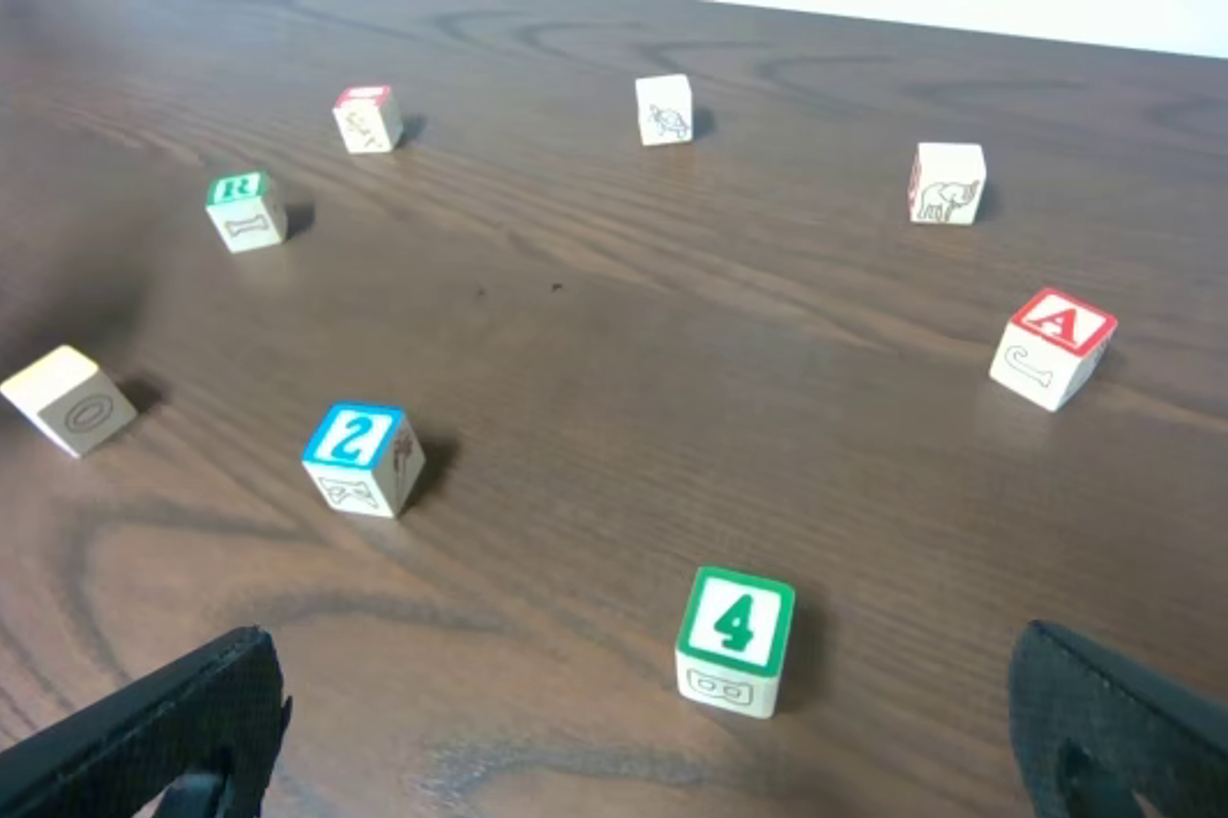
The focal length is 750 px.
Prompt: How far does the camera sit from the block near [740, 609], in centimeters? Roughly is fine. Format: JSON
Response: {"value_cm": 22}

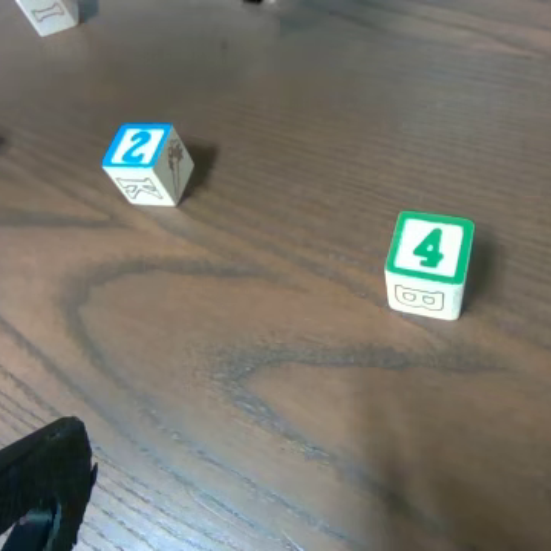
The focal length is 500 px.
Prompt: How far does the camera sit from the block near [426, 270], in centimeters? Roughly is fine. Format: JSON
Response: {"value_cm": 18}

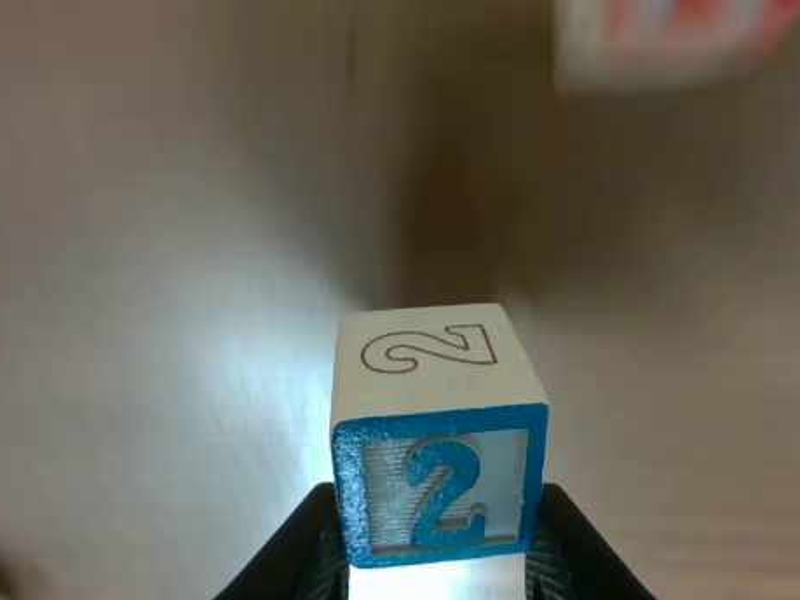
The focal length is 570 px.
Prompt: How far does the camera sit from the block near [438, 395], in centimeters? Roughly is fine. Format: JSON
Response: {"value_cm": 8}

